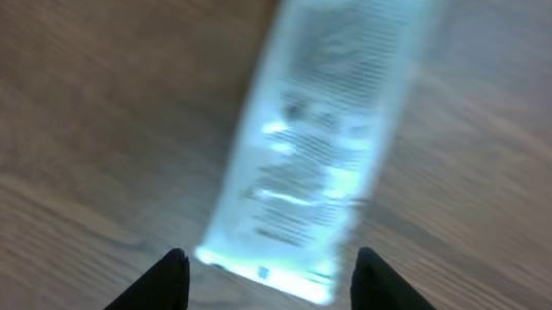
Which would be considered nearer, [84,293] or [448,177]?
[448,177]

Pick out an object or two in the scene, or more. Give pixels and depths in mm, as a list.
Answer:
- white packet [331, 117]: 131 mm

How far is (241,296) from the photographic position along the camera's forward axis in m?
0.203

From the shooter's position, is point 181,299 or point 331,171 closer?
point 181,299

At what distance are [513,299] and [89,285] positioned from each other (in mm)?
248

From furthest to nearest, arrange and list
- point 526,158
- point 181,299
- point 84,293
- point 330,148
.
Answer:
point 84,293 > point 526,158 > point 330,148 > point 181,299

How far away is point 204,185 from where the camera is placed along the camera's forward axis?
183mm

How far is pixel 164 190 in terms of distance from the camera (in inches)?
7.37

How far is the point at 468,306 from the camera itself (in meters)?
0.186

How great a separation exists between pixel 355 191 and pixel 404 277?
73 mm

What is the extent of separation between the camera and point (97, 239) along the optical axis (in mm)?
204

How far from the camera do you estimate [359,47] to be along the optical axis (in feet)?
0.388

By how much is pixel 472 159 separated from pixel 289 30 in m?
0.107

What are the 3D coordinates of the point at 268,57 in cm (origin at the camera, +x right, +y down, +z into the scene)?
(-0.3, -3.9, 13.5)

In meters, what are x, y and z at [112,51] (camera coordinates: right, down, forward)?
(-0.083, -0.052, 0.167)

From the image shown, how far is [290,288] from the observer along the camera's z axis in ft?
0.600

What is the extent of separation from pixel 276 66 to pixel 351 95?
3.2 centimetres

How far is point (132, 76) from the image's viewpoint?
16.9 cm
